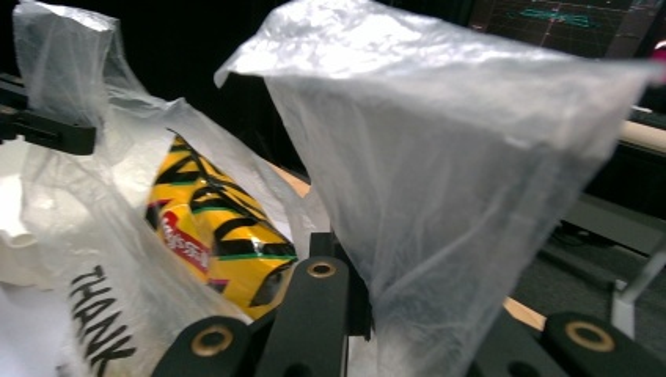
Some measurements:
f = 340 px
Along the viewing direction, how far away is the spot at pixel 333,247? Answer: 0.3 ft
The spot at pixel 663,241: more than 7.9 ft from the lens or not? Answer: No
Can you tell me whether the spot at pixel 277,360 or the spot at pixel 572,288 is closer to the camera? Answer: The spot at pixel 277,360
What's the camera's distance to the spot at pixel 503,35? Answer: 4.6 ft
How far does the spot at pixel 572,288 sit from the spot at pixel 663,241? Answer: 1.2 ft
